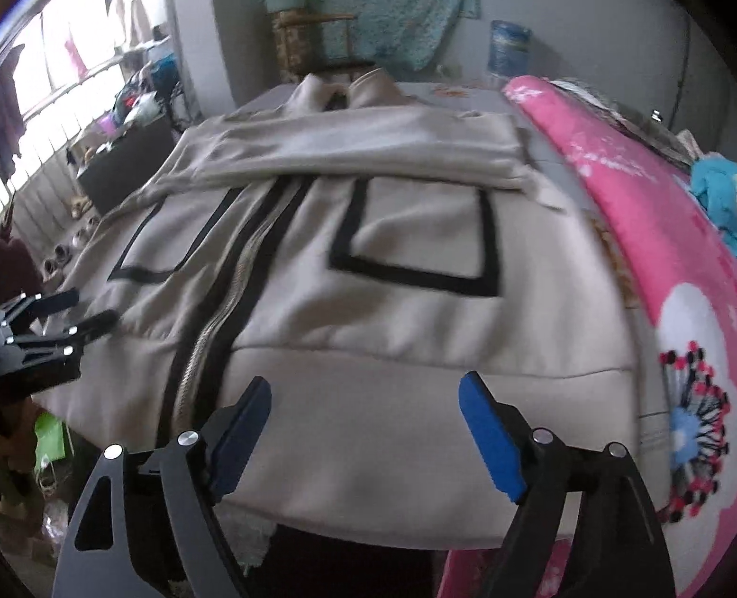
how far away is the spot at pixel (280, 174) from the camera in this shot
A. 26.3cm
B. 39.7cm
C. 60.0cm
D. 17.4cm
A
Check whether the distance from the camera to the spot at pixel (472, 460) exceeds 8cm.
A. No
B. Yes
B
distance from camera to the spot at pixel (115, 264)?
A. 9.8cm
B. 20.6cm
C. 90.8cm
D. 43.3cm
B
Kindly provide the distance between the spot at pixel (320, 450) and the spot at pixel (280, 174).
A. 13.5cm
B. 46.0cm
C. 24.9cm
C
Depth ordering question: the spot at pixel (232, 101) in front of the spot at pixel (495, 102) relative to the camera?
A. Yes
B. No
B
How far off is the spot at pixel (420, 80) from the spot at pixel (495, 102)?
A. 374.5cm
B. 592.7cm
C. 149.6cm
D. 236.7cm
C
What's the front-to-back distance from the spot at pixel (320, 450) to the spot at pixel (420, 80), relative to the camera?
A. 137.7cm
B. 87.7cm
A
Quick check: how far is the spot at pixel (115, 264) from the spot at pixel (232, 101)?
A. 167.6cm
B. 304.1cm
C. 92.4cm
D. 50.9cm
A
